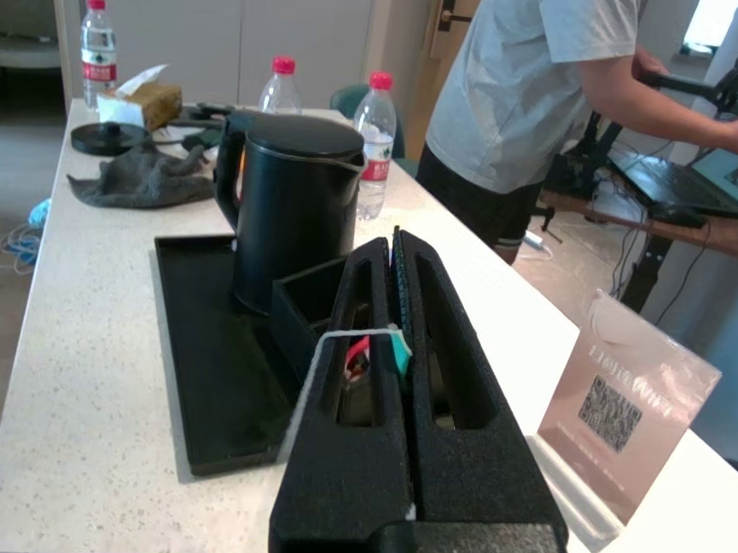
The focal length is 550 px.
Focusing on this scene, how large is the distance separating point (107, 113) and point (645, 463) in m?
1.009

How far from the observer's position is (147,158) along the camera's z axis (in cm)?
85.9

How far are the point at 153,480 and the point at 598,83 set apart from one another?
3.299 feet

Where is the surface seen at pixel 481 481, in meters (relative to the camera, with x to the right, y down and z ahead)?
(0.015, 0.027, 0.072)

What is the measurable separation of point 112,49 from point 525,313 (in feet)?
3.064

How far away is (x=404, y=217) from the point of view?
87.8cm

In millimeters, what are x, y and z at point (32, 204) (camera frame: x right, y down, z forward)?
(-1564, -333, 2498)

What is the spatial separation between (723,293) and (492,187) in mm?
779

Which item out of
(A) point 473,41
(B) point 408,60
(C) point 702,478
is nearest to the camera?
(C) point 702,478

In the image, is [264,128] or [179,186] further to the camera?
[179,186]

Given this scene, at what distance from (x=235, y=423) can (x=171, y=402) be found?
6.3cm

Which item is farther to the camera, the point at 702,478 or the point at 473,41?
the point at 473,41

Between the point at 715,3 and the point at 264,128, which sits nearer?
the point at 264,128

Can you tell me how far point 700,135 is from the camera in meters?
1.034

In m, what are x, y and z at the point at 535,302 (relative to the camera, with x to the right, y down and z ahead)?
(0.207, 0.033, 0.697)

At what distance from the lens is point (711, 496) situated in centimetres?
46.7

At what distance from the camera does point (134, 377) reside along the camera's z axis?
0.487 metres

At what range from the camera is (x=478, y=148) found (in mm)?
1221

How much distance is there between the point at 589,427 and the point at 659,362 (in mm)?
87

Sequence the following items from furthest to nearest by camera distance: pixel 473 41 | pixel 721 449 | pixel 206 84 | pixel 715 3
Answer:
pixel 715 3 → pixel 206 84 → pixel 721 449 → pixel 473 41

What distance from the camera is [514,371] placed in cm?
57.3

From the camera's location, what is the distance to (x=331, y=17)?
7.065ft

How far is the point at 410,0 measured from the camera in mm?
2379
